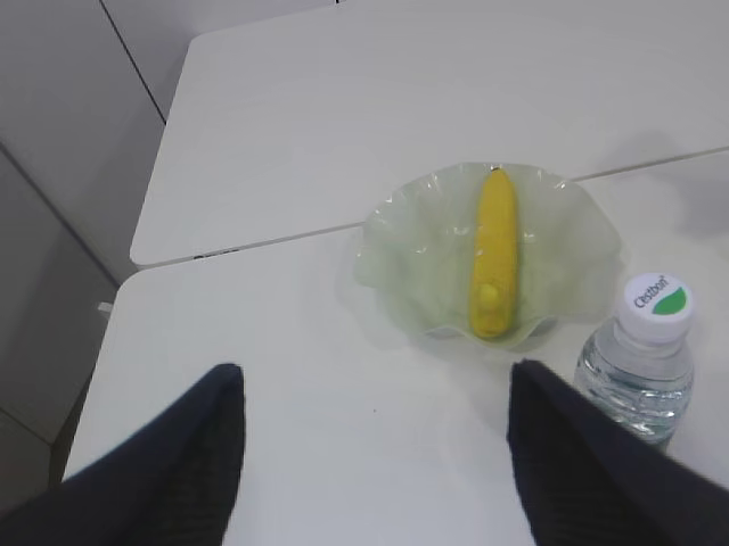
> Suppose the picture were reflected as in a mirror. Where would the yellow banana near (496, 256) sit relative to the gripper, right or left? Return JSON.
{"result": "left"}
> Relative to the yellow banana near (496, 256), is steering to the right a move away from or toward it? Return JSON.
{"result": "toward"}
